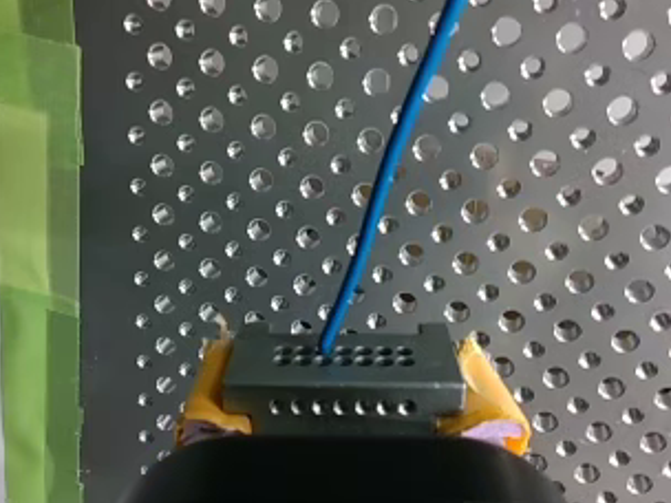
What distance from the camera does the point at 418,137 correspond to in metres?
0.233

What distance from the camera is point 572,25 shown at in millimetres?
211

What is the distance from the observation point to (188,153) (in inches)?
10.01

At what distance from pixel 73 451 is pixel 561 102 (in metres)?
0.268

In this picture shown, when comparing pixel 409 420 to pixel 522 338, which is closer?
pixel 409 420

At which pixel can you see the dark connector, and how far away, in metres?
[343,373], 0.112 metres

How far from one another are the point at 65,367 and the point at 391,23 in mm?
209

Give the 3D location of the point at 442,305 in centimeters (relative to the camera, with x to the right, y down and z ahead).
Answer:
(4.1, 2.1, 25.3)

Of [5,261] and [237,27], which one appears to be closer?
[237,27]

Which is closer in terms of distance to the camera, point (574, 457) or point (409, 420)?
point (409, 420)

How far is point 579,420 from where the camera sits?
25.6cm

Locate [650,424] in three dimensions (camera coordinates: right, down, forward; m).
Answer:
(0.119, 0.065, 0.251)

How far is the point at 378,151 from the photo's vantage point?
0.238m

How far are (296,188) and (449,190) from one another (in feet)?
0.185

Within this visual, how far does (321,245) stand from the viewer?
255 mm

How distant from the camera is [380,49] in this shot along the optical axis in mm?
226

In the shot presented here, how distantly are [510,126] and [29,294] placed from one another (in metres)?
0.215

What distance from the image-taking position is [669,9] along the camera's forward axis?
0.204m
